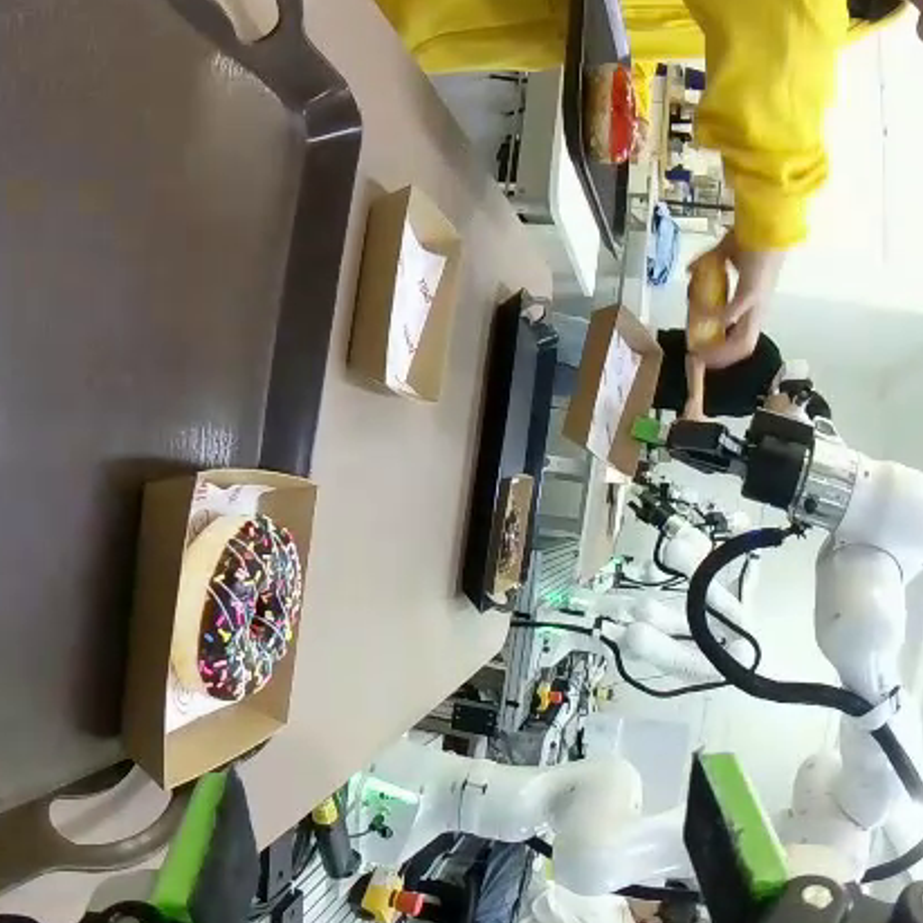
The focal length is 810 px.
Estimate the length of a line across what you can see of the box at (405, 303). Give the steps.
Physical size ≈ 15.6 cm
Endpoints: (393, 392), (421, 194)
Apparent size = sqrt((421 - 393)^2 + (392 - 194)^2) = 200 px
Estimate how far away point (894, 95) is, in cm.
397.8
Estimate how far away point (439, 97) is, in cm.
63.3
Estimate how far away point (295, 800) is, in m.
0.559
